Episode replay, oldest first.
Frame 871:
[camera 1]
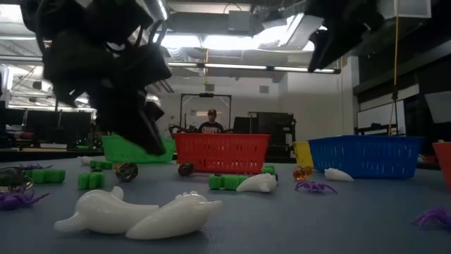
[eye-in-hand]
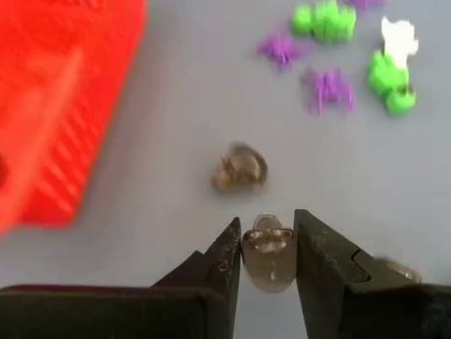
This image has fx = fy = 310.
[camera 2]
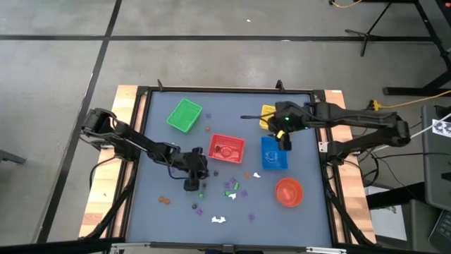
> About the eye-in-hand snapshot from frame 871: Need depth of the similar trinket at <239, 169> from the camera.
13.0 cm
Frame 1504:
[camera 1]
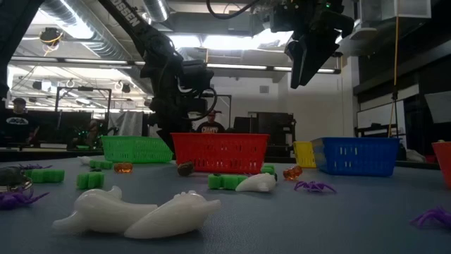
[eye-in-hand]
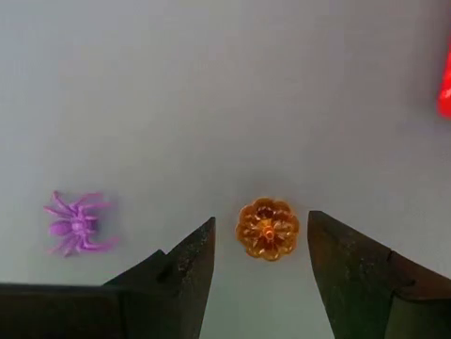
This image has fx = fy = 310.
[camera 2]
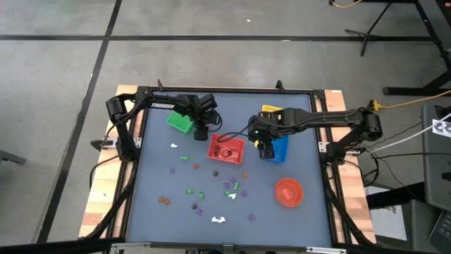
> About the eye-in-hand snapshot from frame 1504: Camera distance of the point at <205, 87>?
12.1 cm
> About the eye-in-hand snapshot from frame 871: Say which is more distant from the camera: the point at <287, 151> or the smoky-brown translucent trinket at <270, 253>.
the point at <287, 151>
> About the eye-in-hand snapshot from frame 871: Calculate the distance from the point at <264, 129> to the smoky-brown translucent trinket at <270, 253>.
8.0 cm
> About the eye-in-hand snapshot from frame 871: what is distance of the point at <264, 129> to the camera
15.3 cm
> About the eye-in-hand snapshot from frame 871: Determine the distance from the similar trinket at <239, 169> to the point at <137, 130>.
5.6 cm
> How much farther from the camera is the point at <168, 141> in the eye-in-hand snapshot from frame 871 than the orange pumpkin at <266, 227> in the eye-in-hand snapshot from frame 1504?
3.4 cm
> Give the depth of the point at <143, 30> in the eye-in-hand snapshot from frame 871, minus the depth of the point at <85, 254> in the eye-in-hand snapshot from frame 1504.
4.8 cm
